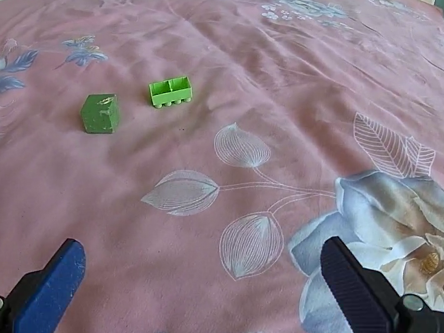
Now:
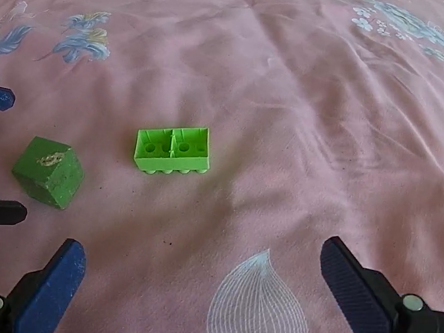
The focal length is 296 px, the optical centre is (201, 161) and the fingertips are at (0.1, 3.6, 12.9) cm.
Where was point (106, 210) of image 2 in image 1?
[141, 126]
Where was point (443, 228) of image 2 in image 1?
[336, 103]
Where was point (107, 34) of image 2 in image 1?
[99, 48]
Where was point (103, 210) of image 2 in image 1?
[139, 127]
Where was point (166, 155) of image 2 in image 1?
[168, 91]
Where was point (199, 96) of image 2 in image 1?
[173, 70]
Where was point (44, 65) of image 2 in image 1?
[63, 70]
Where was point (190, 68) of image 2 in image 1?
[162, 58]
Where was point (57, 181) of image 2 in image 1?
[111, 113]
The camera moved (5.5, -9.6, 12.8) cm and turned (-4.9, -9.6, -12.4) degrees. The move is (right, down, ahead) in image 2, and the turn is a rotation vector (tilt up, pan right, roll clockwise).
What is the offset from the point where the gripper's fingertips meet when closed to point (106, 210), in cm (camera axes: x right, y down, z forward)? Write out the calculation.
Match in image 1: (141, 126)
Lens distortion: small
Without the rotation = (141, 126) rotated by (4.9, 9.6, 12.4) degrees = (202, 94)
Shift in y = 94 - 210 = -116 px
Pixels from centre = 94 - 161 = -67 px
Depth = (focal length * move down - pixels from centre * move ahead) / shift = (296 * (-9.6) - (-67) * 12.8) / (-116) = (-2841.6 - (-857.6)) / (-116) = -1984 / (-116) = 17.1 cm
Right of the camera: about -5.8 cm
Down from the camera: about 2.9 cm
Offset = (right, down, depth) - fingertips = (-5.8, 2.9, 17.1) - (0.1, 3.6, 12.9) = (-5.9, -0.7, 4.2) cm
Would closing now pinch that exact spot? no
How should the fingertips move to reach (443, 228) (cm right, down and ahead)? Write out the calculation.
Match in image 1: (336, 103)
Lens distortion: too large to triangulate
Estimated depth: about 14.5 cm
Right of the camera: about 16.3 cm
Down from the camera: about 4.5 cm
Offset = (right, down, depth) - fingertips = (16.3, 4.5, 14.5) - (0.1, 3.6, 12.9) = (16.2, 0.9, 1.6) cm
Would closing now pinch that exact spot? no
